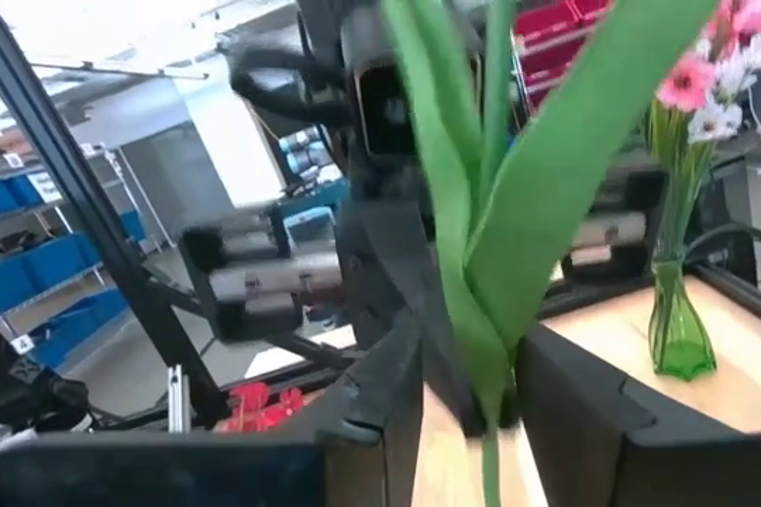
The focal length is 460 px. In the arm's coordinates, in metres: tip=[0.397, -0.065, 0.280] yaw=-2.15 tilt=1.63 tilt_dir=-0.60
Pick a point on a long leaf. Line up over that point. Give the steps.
Long leaf: pixel (564, 149)
Going straight down, the gripper lands at: (482, 365)
Offset right in the picture ≈ 0.028 m
Offset up in the picture ≈ -0.010 m, ignoring height (the point only appears above the landing spot because of the viewpoint)
Picture right, in the arm's axes = (cos(yaw), sin(yaw)) = (cos(-2.15), sin(-2.15)) = (-0.547, -0.837)
Picture up, in the arm's axes = (-sin(yaw), cos(yaw)) = (0.837, -0.547)
Move = offset right × picture right + offset up × picture up = 0.028 × (-0.547, -0.837) + (-0.010) × (0.837, -0.547) = (-0.024, -0.018) m
Goal = tip + move = (0.397, -0.065) + (-0.024, -0.018) = (0.373, -0.083) m
Distance to move = √((-0.024)² + (-0.018)²) = 0.030 m
Lined up to begin with (within 0.02 m)? 0.030 ≥ 0.02, so no
